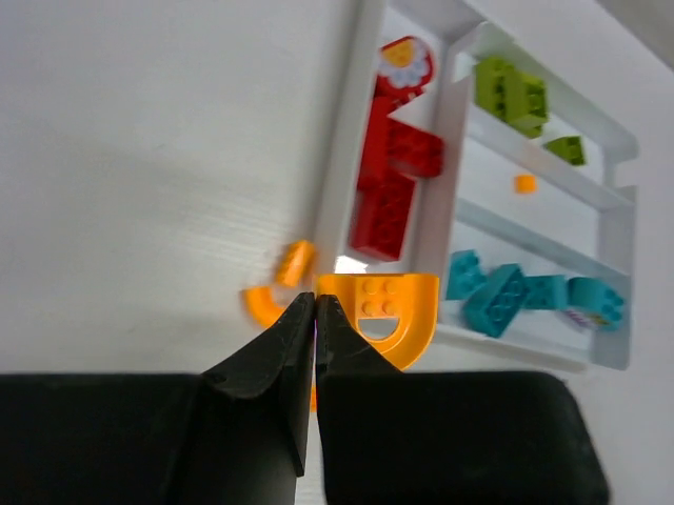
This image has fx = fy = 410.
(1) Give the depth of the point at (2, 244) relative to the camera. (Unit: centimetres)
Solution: Around 20.5cm.
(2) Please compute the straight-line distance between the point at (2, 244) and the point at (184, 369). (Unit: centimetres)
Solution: Around 11.3cm.
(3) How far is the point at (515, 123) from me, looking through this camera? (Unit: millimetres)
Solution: Around 356mm.
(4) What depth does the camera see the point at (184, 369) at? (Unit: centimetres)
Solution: Around 24.2cm.
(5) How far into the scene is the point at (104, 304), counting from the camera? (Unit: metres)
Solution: Around 0.225m.
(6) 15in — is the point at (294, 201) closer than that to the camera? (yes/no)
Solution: Yes.
